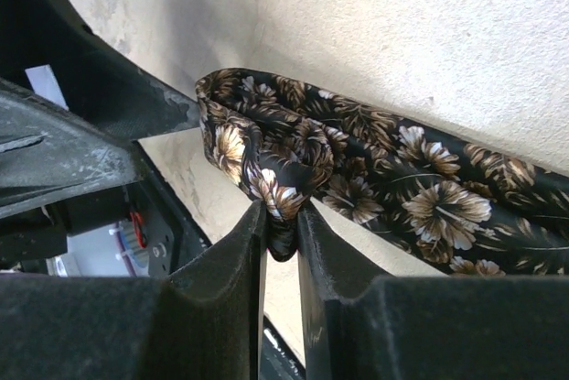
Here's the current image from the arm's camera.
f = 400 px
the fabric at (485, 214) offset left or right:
right: 6.0 centimetres
